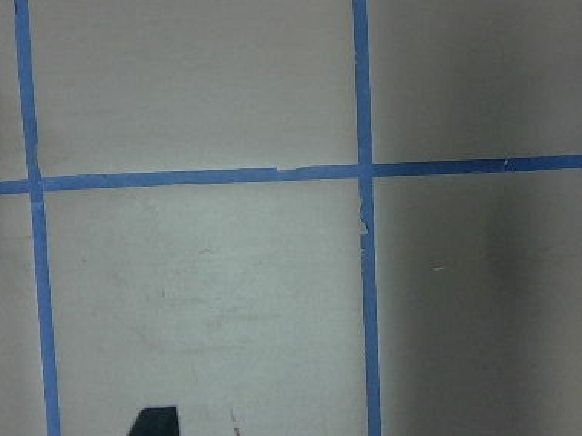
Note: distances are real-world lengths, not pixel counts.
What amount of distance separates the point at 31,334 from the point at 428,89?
0.350m

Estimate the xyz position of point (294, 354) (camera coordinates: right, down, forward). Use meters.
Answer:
(0.003, 0.102, 0.551)

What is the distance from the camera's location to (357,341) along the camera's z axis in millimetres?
544

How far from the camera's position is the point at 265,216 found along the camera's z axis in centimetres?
52.9

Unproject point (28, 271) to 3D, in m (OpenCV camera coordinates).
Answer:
(-0.195, 0.039, 0.556)

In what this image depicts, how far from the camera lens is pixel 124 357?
0.564 metres

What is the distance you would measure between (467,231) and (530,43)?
14.2 cm

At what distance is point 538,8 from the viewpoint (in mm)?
477

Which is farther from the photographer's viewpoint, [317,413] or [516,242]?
[317,413]

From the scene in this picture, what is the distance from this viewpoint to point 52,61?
51.8cm

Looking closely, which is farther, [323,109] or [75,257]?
[75,257]

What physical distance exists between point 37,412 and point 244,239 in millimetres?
214

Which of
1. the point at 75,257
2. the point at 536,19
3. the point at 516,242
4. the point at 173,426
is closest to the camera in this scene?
the point at 173,426

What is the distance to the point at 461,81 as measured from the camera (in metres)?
0.494

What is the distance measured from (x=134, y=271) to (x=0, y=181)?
0.384 feet

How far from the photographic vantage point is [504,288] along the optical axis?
1.723 ft

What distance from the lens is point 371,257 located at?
1.735 ft

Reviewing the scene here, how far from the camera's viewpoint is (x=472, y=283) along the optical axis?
1.727 feet

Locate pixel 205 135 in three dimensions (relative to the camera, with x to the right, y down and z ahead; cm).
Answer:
(-6.1, -6.0, 51.9)

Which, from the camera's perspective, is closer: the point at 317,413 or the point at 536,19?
the point at 536,19

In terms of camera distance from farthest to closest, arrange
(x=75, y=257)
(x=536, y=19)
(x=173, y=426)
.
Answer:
(x=75, y=257), (x=536, y=19), (x=173, y=426)

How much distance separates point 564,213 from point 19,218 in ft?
1.314

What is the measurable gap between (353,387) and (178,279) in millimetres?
155
